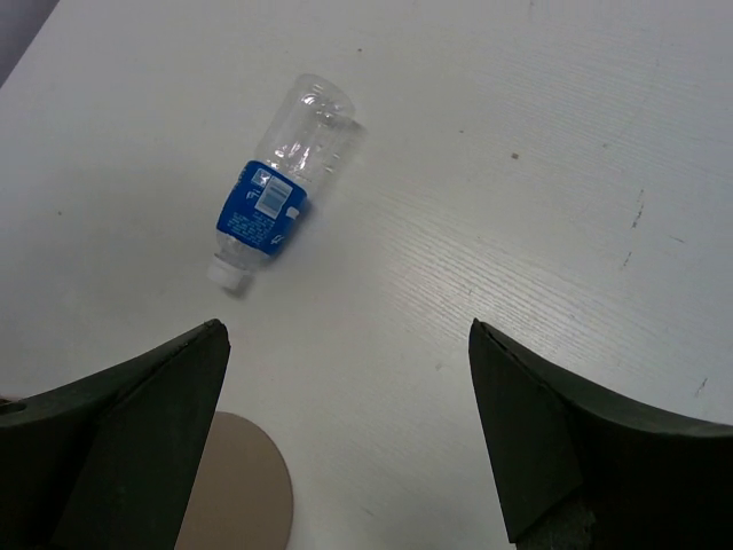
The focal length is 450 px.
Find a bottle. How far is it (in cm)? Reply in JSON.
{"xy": [296, 155], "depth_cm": 45.8}
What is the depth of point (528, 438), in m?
0.097
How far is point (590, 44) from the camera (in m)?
0.403
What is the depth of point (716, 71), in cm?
36.7
